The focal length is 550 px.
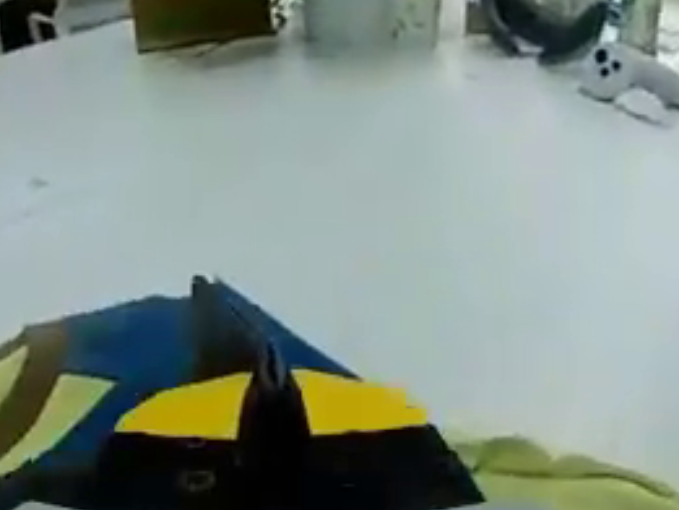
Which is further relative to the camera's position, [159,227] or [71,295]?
[159,227]

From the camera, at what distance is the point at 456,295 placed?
0.921 feet

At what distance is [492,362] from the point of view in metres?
0.241

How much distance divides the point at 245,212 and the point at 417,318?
144 millimetres

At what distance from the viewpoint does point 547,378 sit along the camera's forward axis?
230 millimetres

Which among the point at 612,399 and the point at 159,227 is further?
the point at 159,227

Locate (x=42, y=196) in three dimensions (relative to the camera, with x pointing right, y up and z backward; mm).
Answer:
(-223, 36, -369)

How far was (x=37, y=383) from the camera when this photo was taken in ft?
0.707

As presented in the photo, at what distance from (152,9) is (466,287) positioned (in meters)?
0.646

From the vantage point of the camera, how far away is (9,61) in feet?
2.413

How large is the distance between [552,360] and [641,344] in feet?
0.164

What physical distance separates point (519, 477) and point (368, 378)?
0.080m

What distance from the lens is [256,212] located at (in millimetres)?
353

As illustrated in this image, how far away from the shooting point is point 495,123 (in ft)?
1.525

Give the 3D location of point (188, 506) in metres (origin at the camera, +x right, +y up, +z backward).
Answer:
(-0.020, -0.037, -0.070)

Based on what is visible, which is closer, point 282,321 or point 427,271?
point 282,321

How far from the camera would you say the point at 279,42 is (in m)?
0.726

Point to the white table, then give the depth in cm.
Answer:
(469,217), 34.2 cm

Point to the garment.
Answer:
[76, 456]
